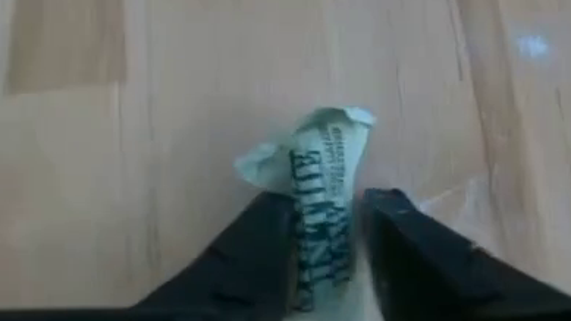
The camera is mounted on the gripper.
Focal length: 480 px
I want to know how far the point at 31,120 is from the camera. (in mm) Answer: About 99 mm.
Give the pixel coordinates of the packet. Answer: 314,211
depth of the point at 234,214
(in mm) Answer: About 99 mm.
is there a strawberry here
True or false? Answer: False.
